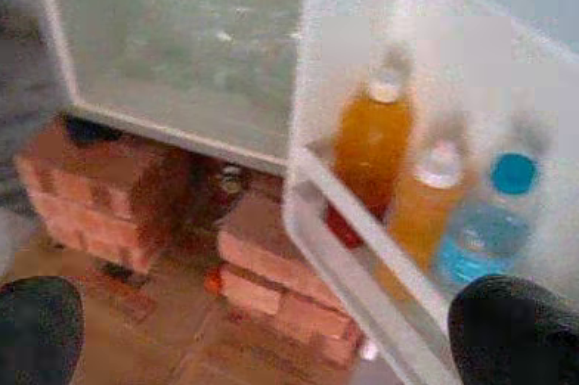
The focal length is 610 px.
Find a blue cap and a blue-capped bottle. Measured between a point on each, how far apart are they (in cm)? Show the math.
Blue cap: pixel (514, 171), depth ~ 41.6 cm
Blue-capped bottle: pixel (488, 230), depth ~ 45.6 cm
Difference across the image ~ 3.8 cm
Depth difference = 45.6 - 41.6 = 4.0 cm
Distance = sqrt(difference across the image**2 + depth difference**2) = sqrt(3.8**2 + 4.0**2) = 5.5 cm
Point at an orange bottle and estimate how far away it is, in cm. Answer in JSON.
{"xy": [377, 121], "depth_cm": 53.6}
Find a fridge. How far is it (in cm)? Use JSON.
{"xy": [225, 39], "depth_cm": 82.5}
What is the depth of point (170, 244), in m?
1.04
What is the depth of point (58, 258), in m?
1.03
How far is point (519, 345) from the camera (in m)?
0.08
